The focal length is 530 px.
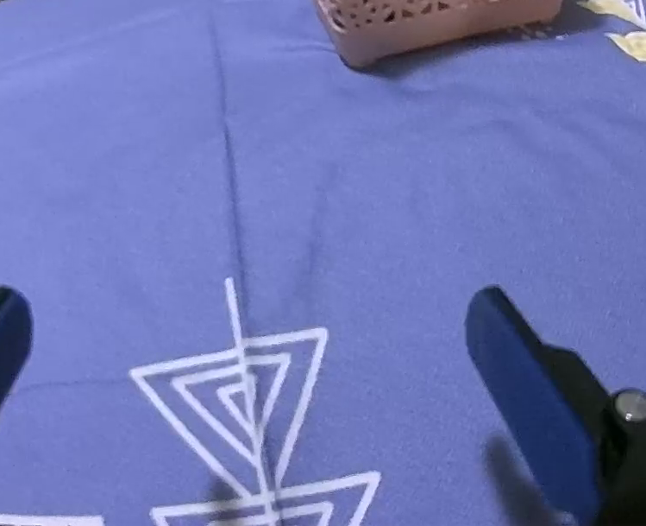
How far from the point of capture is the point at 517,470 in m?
0.18

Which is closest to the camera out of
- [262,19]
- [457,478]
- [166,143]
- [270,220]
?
[457,478]

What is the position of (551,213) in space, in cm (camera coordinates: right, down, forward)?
(10.5, -1.8, 22.8)

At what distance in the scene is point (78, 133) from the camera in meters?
0.28

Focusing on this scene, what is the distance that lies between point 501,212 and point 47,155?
0.25m

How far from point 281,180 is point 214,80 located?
90 millimetres

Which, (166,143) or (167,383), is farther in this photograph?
(166,143)

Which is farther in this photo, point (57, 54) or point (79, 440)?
point (57, 54)

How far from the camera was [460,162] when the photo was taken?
9.72 inches

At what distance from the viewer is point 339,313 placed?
0.22 m

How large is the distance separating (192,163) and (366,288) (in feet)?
0.37

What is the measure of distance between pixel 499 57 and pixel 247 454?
0.24 m

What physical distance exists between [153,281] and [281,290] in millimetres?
59

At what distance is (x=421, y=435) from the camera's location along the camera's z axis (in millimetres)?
192

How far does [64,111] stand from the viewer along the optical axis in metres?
0.30

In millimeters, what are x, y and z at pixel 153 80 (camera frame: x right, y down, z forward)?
(-103, -110, 301)

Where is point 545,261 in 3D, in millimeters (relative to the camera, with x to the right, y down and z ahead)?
(97, 3, 218)

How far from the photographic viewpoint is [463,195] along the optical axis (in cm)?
23.8

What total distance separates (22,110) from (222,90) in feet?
0.48

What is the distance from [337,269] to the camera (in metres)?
0.23

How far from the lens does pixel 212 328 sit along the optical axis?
0.716 ft

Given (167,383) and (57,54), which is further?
(57,54)

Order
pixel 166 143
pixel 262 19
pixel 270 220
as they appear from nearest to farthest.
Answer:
pixel 270 220
pixel 166 143
pixel 262 19
